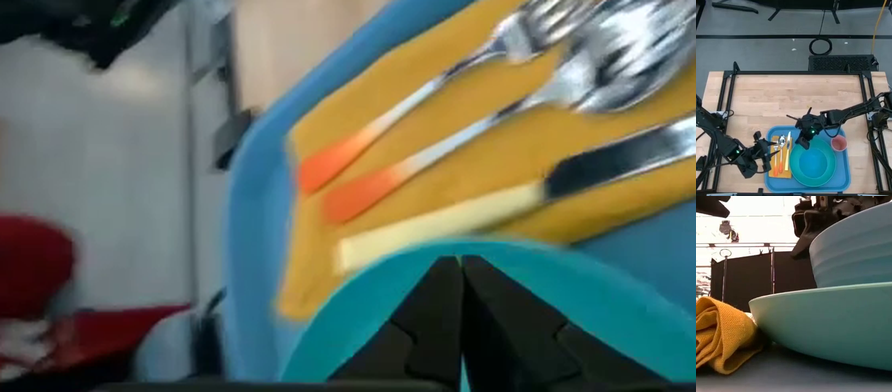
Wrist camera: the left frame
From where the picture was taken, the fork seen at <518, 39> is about 211 millimetres away.
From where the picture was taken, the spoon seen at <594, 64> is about 176 millimetres away.
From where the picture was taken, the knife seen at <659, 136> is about 166 millimetres away.
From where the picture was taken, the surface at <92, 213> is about 3059 millimetres away.
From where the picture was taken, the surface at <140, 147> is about 2726 millimetres away.
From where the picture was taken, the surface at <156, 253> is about 2413 millimetres away.
